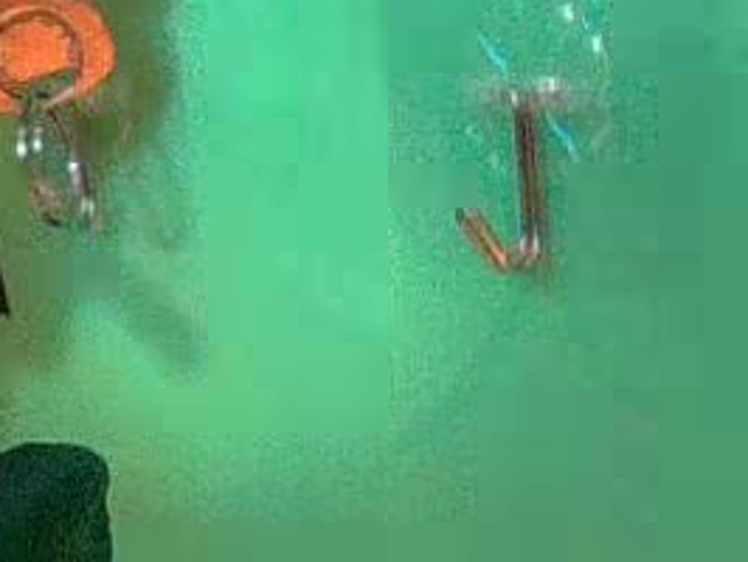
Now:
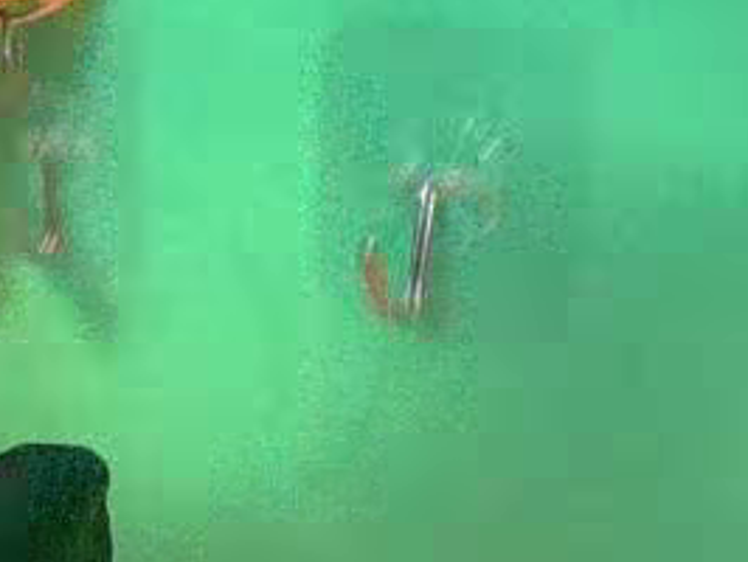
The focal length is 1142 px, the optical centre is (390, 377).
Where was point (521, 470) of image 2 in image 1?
[655, 429]
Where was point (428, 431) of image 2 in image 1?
[539, 389]
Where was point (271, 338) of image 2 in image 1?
[346, 295]
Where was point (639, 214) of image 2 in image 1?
out of view
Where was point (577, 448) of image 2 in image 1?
[725, 398]
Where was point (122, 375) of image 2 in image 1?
[184, 350]
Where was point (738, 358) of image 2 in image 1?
out of view
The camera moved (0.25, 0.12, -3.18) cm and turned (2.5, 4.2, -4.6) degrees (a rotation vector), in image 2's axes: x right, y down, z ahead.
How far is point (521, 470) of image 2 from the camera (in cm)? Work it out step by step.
Match in image 1: (655, 429)
Lens distortion: small
With the camera's turn undone = (655, 429) rotated by (-2.5, -4.2, 4.6) degrees = (562, 496)
Disparity in x = 562 - 521 = 41 px
Pixels from centre = 562 - 390 = 172 px
Depth = (focal length · move right - pixels from centre · move ahead) / disparity = (1142 · 0.25 - 172 · (-3.18)) / 41 = (285.5 - (-546.96)) / 41 = 832.46 / 41 = 20.3 cm
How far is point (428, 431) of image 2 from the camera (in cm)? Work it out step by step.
Match in image 1: (539, 389)
Lens distortion: small
With the camera's turn undone = (539, 389) rotated by (-2.5, -4.2, 4.6) degrees = (451, 447)
Disparity in x = 451 - 428 = 23 px
Pixels from centre = 451 - 390 = 61 px
Depth = (focal length · move right - pixels from centre · move ahead) / disparity = (1142 · 0.25 - 61 · (-3.18)) / 23 = (285.5 - (-193.98)) / 23 = 479.48 / 23 = 20.8 cm
